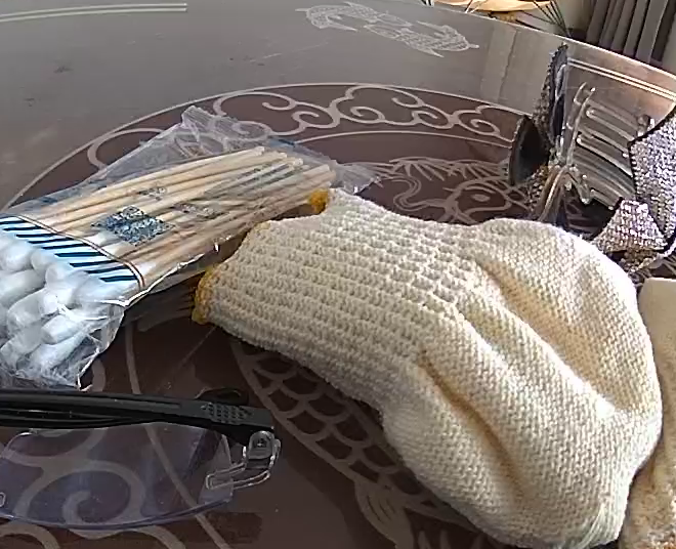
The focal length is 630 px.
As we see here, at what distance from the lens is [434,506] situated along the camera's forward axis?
12.6 cm

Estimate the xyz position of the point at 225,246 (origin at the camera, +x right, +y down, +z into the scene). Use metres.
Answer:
(-0.026, -0.007, 0.145)

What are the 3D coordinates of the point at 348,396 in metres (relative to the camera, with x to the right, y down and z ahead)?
(0.003, 0.027, 0.137)

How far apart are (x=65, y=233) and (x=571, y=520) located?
118mm

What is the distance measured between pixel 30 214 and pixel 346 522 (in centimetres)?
9.9

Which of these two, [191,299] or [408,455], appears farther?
[191,299]

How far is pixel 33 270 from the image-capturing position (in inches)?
4.62

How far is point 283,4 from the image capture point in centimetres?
39.3

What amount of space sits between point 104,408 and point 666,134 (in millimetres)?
141

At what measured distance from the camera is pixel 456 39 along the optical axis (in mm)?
389

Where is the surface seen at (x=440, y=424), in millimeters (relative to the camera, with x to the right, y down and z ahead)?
(19, 26, 110)

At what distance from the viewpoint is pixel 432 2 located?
5.305ft

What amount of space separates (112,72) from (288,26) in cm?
12.0

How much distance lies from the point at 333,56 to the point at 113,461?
0.258 meters

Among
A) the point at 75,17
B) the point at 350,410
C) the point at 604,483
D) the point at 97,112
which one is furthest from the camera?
the point at 75,17

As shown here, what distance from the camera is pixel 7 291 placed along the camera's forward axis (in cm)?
11.4

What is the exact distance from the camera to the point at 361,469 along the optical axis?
0.130m

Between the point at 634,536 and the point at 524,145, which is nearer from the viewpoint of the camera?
the point at 634,536

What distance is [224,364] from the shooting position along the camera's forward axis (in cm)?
14.6

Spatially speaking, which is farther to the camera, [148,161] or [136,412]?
[148,161]

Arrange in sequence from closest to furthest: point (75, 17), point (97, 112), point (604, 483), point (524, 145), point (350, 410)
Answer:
point (604, 483), point (350, 410), point (524, 145), point (97, 112), point (75, 17)

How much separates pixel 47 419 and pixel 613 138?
0.481ft

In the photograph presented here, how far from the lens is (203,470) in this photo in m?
0.122
